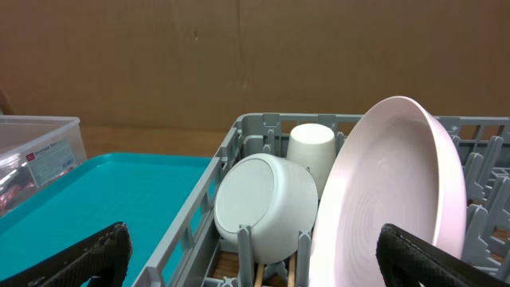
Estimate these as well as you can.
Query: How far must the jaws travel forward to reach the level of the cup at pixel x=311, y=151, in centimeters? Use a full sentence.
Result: The approach depth from the fingertips to the cup at pixel x=311, y=151 is about 21.3cm.
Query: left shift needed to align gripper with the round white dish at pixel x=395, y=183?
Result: no
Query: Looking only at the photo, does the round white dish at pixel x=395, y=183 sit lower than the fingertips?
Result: No.
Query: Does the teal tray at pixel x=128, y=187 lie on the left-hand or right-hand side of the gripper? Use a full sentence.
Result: In the photo, the teal tray at pixel x=128, y=187 is found to the left of the gripper.
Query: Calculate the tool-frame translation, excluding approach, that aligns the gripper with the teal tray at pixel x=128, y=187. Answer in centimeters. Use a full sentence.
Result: The sideways and vertical offset from the gripper's axis to the teal tray at pixel x=128, y=187 is 21.7cm left and 18.5cm down.
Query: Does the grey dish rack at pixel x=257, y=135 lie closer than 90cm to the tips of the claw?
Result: yes
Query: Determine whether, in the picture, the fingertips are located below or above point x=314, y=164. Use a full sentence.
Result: The fingertips appear below point x=314, y=164 in the picture.
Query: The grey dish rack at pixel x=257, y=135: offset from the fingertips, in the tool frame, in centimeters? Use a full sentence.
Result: The TCP reaches the grey dish rack at pixel x=257, y=135 after a tool-frame translation of 0.7cm right, 11.2cm down and 36.1cm forward.
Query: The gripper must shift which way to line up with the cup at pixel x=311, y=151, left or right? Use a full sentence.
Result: Compared with the jaws, the cup at pixel x=311, y=151 is off to the right.
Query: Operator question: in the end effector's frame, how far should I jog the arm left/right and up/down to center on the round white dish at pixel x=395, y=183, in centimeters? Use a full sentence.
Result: The in-plane displacement from the gripper axis to the round white dish at pixel x=395, y=183 amounts to 11.7cm right and 4.7cm down.
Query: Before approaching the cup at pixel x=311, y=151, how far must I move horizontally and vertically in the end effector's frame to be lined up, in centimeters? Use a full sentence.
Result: The sideways and vertical offset from the gripper's axis to the cup at pixel x=311, y=151 is 7.0cm right and 7.0cm down.
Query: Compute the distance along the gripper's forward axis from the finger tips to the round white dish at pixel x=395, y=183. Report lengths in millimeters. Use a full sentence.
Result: The along-axis distance from the fingertips to the round white dish at pixel x=395, y=183 works out to 107mm.
